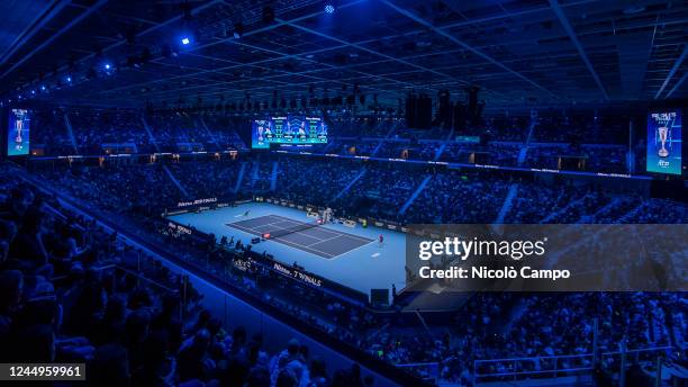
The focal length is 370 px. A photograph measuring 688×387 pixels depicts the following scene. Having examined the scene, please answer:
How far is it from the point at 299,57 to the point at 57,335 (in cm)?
1049

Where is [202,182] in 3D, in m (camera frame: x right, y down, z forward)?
(-17.00, -1.29, 44.88)

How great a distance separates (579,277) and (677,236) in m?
5.34

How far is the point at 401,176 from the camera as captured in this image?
136 feet

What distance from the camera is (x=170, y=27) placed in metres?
9.46

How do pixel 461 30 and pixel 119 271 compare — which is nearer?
pixel 119 271

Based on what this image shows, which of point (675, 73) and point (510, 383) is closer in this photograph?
point (510, 383)

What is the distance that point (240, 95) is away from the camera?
2367cm

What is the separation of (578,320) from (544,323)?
1072 millimetres

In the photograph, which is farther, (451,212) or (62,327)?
(451,212)

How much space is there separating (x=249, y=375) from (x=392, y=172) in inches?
1584

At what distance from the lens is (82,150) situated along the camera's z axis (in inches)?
1601

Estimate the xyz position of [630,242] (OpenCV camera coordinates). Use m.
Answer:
(15.58, 2.66, 20.28)

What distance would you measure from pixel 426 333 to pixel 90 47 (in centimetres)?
1584

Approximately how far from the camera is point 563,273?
19.8m

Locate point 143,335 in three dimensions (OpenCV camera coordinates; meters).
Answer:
(-1.76, 1.25, 3.27)

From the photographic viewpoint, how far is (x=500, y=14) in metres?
7.52

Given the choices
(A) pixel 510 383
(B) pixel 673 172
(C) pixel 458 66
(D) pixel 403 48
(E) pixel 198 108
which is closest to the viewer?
(A) pixel 510 383

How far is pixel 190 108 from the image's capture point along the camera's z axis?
28234 millimetres

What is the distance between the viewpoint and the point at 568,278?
19281mm

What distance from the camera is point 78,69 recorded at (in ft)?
50.1

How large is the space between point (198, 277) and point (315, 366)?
348cm

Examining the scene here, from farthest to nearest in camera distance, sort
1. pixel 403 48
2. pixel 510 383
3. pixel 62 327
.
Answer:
pixel 403 48
pixel 510 383
pixel 62 327
